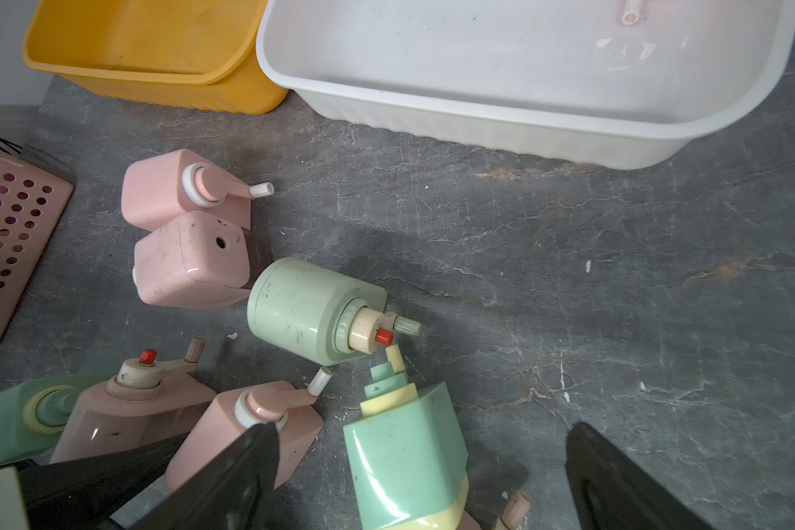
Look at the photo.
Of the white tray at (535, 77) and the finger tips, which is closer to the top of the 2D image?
the white tray at (535, 77)
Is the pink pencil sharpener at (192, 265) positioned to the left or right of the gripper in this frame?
left
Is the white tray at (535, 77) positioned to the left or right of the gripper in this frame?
right
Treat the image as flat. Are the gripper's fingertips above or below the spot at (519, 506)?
above
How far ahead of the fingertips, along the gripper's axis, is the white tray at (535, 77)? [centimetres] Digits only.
23.7
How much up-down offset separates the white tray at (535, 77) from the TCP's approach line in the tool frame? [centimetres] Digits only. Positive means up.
+10.9
